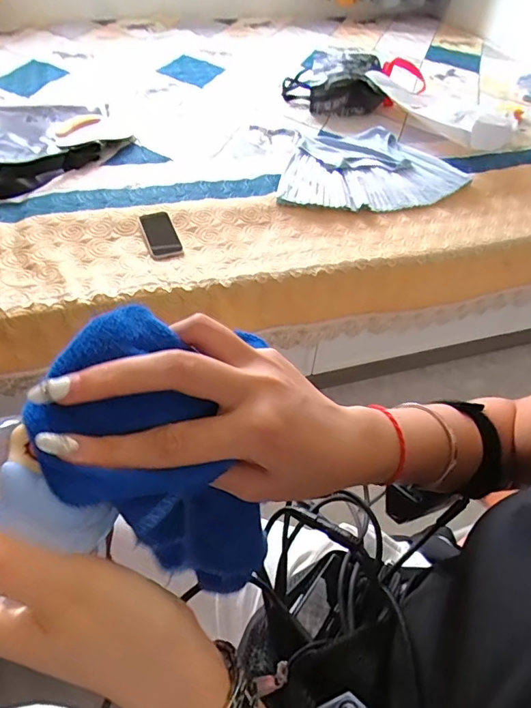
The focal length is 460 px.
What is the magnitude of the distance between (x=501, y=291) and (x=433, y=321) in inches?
7.75

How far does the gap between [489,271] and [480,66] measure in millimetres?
1275

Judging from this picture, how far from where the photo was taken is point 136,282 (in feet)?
3.15

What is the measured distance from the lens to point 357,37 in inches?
87.47

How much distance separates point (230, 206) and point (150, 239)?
211mm

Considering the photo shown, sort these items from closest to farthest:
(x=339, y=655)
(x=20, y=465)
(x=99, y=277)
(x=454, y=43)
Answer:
(x=20, y=465) < (x=339, y=655) < (x=99, y=277) < (x=454, y=43)

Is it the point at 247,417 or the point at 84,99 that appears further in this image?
the point at 84,99

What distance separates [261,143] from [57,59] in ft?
3.40

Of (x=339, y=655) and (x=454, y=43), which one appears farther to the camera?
(x=454, y=43)

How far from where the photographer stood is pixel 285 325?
1.10 meters

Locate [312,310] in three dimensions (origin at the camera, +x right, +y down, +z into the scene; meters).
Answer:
(0.111, -0.103, 1.100)

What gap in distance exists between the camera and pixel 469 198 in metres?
1.22

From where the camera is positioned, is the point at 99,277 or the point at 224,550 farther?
the point at 99,277

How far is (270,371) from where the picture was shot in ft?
0.75

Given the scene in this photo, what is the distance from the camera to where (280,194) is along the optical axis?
1.18 meters

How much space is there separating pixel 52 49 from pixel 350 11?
4.733 ft

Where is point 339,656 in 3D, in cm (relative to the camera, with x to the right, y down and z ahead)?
(5.0, 20.5, 31.4)

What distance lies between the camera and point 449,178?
4.060 feet

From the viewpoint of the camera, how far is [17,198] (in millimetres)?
1121

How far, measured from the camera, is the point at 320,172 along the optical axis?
121.2 centimetres

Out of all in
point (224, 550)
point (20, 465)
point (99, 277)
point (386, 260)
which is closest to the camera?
point (20, 465)

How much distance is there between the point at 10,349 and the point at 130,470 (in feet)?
2.79

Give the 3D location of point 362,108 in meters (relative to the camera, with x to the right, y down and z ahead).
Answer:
(0.313, -0.791, 1.494)
